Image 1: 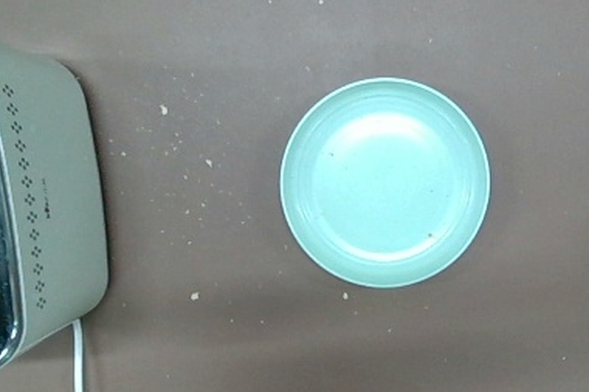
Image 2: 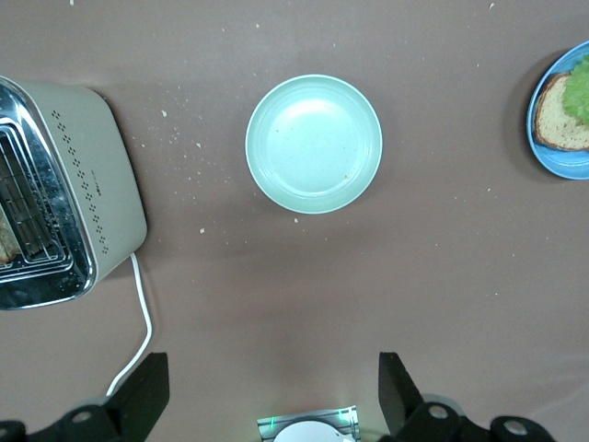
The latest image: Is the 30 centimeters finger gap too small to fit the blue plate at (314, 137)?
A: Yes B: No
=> B
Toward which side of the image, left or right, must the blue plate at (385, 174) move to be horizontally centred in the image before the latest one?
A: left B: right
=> A
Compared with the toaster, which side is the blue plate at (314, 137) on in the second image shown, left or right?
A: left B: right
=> B
